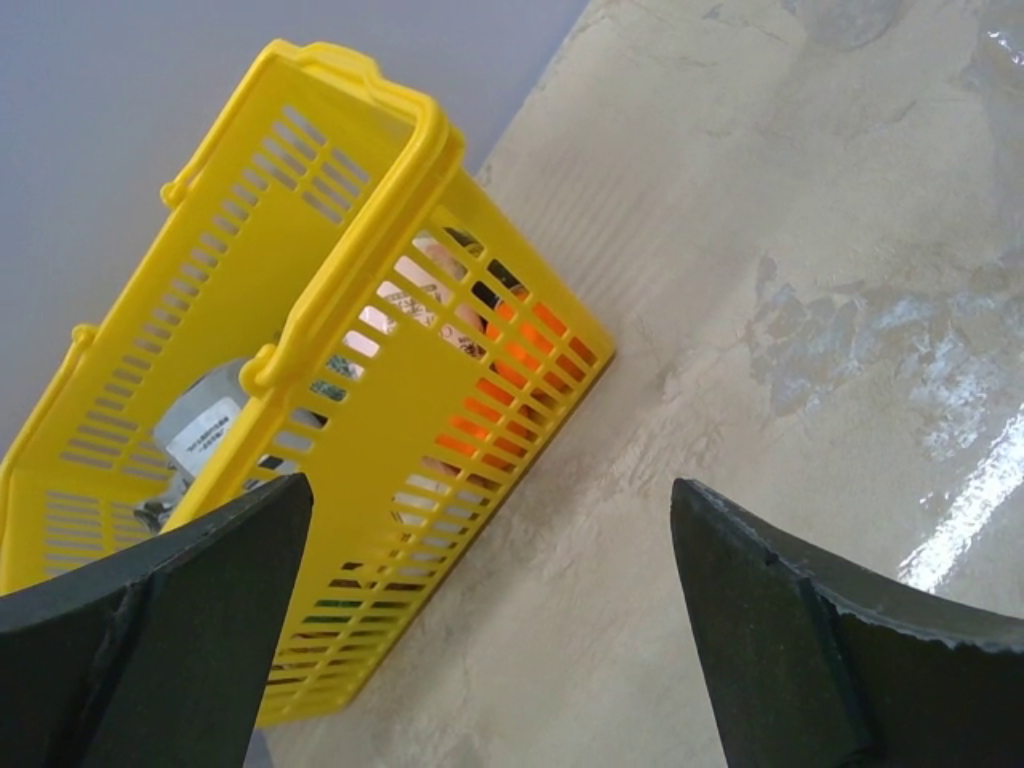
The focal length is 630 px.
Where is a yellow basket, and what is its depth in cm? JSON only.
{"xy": [314, 191], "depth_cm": 54.9}
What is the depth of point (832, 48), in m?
0.450
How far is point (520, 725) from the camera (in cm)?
41.3
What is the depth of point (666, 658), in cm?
37.0
